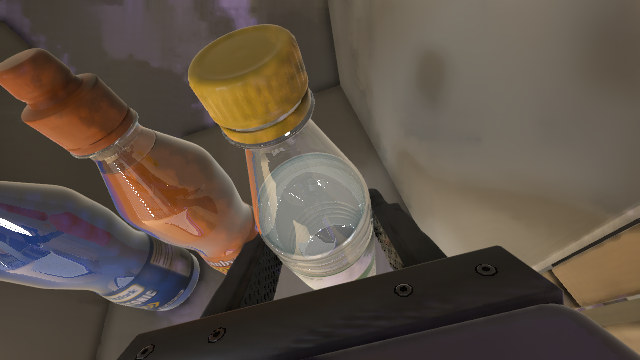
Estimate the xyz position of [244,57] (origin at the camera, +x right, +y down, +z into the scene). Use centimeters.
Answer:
(-1.9, -3.1, 6.3)

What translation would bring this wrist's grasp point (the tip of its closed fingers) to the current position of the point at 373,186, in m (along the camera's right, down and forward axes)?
(0.063, -0.019, 0.122)

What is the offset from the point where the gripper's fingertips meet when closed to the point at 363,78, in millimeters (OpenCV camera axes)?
(47, -145, 103)

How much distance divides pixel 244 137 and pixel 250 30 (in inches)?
1.23

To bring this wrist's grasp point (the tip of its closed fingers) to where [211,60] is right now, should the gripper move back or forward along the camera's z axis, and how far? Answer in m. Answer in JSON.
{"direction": "back", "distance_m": 0.117}

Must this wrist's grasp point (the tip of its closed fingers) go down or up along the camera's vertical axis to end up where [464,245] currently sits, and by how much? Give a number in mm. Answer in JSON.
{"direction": "down", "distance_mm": 19}

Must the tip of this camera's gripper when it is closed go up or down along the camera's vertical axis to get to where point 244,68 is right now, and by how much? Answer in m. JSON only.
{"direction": "up", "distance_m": 0.054}

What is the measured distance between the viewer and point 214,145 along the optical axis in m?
0.41

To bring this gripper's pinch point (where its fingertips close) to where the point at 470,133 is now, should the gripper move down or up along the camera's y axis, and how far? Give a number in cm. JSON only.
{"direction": "up", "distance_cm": 5.2}

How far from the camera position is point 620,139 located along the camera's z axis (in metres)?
0.07

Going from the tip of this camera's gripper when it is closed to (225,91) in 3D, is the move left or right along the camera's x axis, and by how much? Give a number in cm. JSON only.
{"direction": "left", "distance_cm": 2.5}

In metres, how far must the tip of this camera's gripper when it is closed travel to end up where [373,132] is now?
0.18

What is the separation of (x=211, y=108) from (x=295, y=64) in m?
0.03

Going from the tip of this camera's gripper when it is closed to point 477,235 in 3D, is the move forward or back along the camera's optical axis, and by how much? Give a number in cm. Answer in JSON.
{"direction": "back", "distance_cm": 2.9}

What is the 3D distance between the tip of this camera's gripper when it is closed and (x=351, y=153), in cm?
17.6

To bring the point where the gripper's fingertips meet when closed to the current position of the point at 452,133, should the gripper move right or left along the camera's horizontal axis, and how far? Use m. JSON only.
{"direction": "right", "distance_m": 0.075}

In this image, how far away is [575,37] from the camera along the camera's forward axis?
70mm

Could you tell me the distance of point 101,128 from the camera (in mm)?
115

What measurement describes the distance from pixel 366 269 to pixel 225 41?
14.4cm

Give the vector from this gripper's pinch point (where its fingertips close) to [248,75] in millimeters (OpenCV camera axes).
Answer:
(-19, -52, -126)
